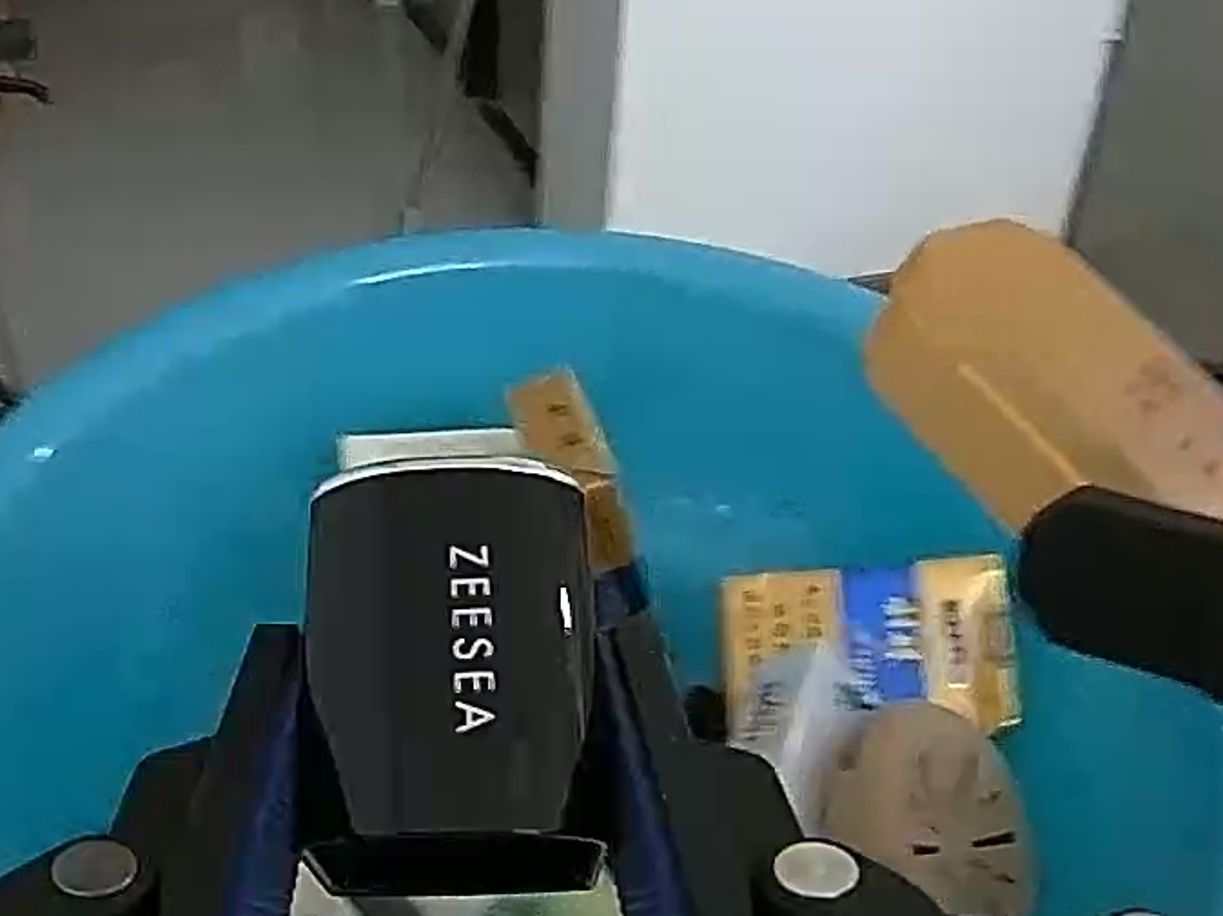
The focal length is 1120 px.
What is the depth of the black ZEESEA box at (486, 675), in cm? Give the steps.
Physical size: about 2.8 cm
Opposite edges: (306, 681), (592, 672)
Size in the image = sqrt((592 - 306)^2 + (681 - 672)^2) = 286 px
Distance = focal length * physical size / size in the image = 1120 * 2.8 / 286 = 11.0 cm
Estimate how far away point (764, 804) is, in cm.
8.9
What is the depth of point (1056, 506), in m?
0.107
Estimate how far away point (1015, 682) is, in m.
0.289
